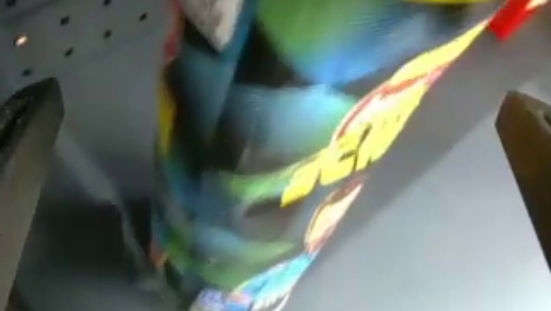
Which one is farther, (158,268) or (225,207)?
(158,268)

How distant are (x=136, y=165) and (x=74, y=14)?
0.08 meters

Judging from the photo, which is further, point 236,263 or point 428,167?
point 428,167

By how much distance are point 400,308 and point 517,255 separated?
72 mm

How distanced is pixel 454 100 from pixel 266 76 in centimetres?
25.2

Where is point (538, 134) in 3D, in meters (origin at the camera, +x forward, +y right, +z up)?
(0.112, 0.049, 0.004)

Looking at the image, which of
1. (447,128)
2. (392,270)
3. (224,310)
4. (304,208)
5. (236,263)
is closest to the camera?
(304,208)

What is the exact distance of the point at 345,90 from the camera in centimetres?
9.5

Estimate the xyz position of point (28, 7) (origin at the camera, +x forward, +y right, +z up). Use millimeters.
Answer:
(252, -114, 68)

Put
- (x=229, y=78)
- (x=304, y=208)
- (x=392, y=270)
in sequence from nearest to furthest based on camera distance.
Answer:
1. (x=229, y=78)
2. (x=304, y=208)
3. (x=392, y=270)

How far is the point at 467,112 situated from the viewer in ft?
1.06

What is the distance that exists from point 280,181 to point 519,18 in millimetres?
290

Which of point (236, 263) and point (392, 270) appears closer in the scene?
point (236, 263)

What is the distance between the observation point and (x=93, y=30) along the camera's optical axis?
0.964ft

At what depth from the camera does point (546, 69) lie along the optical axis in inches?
14.23

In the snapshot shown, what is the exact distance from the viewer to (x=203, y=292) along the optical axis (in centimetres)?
19.3

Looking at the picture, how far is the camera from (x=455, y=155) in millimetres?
305

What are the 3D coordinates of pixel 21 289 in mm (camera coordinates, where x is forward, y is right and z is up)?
(225, -104, -54)

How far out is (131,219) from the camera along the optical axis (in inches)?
10.11

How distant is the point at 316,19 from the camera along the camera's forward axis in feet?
0.27

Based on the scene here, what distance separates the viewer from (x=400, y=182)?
11.27 inches

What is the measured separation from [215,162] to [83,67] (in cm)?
20.5
